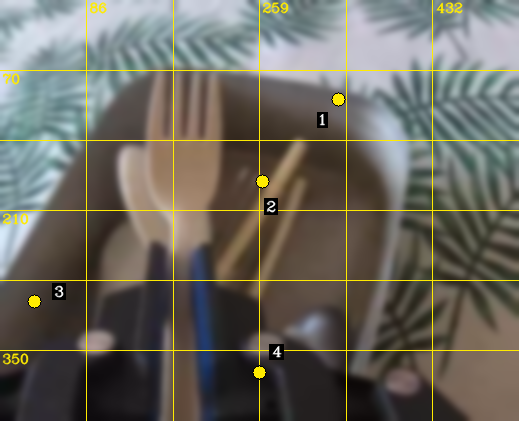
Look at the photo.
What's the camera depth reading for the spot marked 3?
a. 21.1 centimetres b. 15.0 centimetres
b

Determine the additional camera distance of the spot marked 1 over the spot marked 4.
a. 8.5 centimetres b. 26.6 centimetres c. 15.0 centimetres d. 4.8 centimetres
a

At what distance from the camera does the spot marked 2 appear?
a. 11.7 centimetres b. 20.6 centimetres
b

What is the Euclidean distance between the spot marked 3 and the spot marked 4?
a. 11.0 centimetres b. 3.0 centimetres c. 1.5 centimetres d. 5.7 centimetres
a

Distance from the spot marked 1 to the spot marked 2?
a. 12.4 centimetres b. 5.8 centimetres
b

